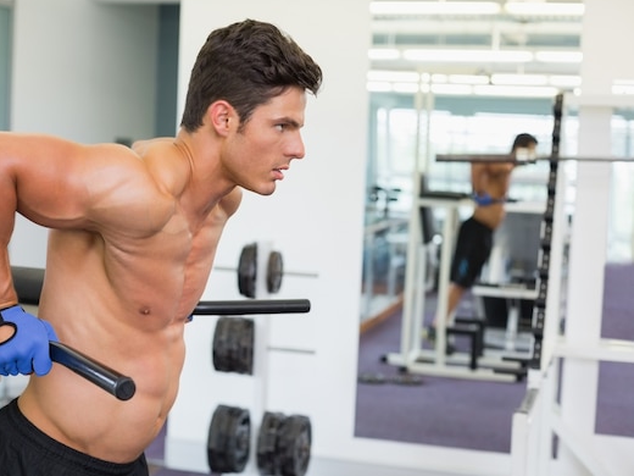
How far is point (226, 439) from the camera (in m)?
3.377
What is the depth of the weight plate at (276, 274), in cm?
352.3
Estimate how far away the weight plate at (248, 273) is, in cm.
343.6
